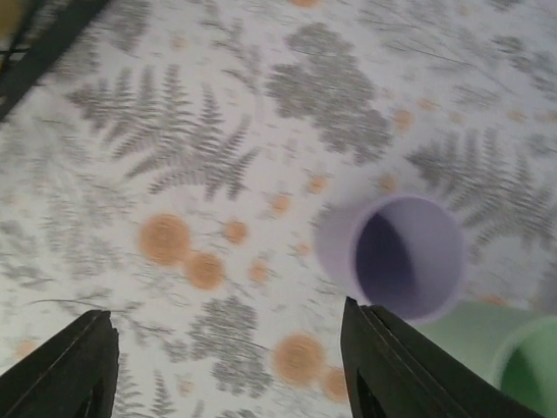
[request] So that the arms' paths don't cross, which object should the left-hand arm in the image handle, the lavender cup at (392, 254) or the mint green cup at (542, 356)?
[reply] the lavender cup
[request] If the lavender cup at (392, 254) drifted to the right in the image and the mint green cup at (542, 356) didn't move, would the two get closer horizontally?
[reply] yes
